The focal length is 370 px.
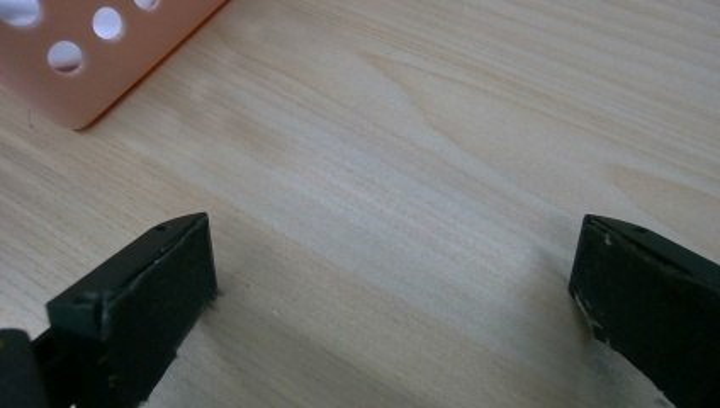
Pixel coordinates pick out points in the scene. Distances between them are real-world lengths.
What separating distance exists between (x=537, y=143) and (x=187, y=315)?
0.362ft

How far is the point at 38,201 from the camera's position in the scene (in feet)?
0.370

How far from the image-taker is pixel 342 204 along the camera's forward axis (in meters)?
0.111

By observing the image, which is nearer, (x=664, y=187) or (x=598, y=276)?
(x=598, y=276)

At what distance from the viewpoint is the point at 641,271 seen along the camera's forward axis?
66mm

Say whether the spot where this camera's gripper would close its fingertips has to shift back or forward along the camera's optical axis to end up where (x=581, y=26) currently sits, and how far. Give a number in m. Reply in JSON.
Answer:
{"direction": "forward", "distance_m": 0.027}

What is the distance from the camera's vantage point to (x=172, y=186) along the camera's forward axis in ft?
0.375

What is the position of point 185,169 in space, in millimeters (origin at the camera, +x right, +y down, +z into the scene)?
(-55, -11, 117)

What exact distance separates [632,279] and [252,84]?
12.2cm

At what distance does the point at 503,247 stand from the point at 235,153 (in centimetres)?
8.7

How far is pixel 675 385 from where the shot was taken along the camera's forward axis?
60mm

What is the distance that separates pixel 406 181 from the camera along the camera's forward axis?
0.372ft

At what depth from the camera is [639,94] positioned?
0.126 meters

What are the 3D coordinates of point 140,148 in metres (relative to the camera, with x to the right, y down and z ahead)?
(-0.072, -0.018, 0.120)

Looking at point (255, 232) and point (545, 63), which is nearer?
point (255, 232)

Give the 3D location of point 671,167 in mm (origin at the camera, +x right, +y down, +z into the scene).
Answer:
(97, -11, 114)

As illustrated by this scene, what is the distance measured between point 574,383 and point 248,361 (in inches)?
3.19

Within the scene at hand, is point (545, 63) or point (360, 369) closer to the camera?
point (360, 369)

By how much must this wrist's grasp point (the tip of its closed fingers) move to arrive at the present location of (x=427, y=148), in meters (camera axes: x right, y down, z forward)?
(0.013, -0.024, 0.006)

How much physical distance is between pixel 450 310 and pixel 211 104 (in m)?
0.102

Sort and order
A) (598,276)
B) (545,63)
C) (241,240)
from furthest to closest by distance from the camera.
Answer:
(545,63)
(241,240)
(598,276)

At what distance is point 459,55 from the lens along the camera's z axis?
0.134 metres

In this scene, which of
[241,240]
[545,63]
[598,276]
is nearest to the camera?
[598,276]

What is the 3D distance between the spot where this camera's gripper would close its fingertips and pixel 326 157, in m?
0.029

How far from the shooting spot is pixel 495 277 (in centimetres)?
10.1

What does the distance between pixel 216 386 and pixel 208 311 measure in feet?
0.061

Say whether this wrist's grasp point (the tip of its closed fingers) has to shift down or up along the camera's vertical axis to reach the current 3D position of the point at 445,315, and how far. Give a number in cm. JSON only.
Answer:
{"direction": "down", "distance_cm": 2.3}
